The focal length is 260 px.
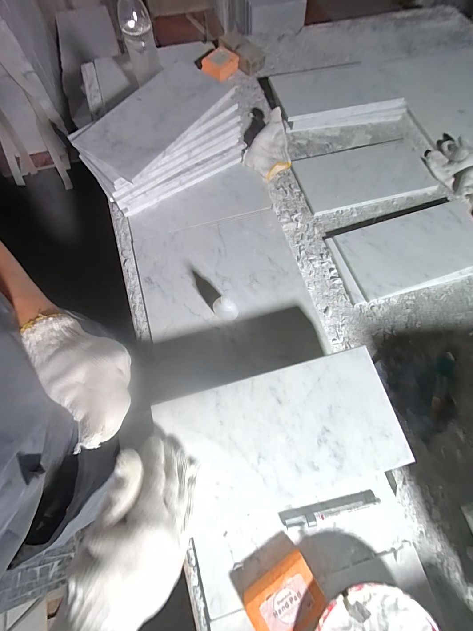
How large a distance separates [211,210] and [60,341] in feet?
1.374

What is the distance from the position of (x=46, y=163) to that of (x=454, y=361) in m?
1.915

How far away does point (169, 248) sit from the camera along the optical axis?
0.527m

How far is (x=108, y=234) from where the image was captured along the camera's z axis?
5.442 feet

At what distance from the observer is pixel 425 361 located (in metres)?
0.471

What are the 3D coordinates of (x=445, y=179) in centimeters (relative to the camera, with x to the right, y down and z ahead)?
(49.1, -31.8, 61.0)

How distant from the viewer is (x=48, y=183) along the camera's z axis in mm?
1463

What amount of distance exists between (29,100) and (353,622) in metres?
1.985

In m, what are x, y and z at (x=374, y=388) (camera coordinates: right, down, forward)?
(0.186, 0.098, 0.350)

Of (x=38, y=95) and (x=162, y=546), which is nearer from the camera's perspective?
(x=162, y=546)

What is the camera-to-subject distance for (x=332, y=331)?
0.488 m

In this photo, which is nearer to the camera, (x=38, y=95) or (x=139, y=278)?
(x=139, y=278)

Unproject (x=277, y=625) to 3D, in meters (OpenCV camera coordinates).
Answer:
(0.050, 0.384, 0.322)

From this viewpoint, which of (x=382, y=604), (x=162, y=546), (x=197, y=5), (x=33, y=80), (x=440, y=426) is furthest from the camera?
(x=197, y=5)

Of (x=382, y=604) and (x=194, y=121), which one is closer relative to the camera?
(x=382, y=604)

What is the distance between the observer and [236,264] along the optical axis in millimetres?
512

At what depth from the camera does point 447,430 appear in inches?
17.20

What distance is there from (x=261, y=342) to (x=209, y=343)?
0.308ft

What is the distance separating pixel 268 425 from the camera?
0.332 meters

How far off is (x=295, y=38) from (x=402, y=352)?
96.5 cm

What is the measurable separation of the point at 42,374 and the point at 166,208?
0.434 m

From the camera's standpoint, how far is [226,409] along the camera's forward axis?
336 mm

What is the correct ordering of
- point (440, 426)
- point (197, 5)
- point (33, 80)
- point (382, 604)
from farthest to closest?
point (197, 5)
point (33, 80)
point (440, 426)
point (382, 604)
